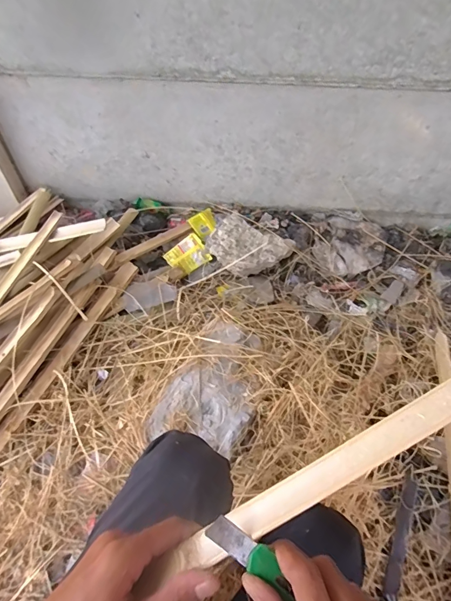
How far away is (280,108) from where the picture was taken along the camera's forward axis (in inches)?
38.96

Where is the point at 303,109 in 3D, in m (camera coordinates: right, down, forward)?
(0.200, -0.487, 0.988)

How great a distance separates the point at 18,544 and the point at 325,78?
47.08 inches

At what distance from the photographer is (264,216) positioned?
1228 millimetres

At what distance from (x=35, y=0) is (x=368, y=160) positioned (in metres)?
0.899

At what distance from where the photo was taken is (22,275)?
1.001m

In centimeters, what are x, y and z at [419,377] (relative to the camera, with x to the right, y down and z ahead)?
(45.5, 18.1, 90.8)

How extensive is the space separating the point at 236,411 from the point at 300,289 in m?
0.444

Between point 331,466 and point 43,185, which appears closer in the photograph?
point 331,466

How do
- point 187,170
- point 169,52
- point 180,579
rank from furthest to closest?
point 187,170, point 169,52, point 180,579

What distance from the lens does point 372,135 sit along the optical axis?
40.85 inches

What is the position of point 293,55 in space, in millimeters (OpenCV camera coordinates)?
(157, -563, 889)

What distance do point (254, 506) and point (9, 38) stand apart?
43.60 inches

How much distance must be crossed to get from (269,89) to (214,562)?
38.72 inches

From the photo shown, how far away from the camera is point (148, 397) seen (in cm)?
85.4

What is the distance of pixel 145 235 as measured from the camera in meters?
1.213

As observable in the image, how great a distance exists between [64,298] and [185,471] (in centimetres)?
67.2

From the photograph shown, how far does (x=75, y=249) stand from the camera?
1.075m

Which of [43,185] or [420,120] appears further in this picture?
[43,185]

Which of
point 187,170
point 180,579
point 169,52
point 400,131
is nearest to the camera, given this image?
point 180,579

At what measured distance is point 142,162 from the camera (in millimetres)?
1144

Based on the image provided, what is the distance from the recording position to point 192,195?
4.005ft

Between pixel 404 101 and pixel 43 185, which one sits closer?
pixel 404 101
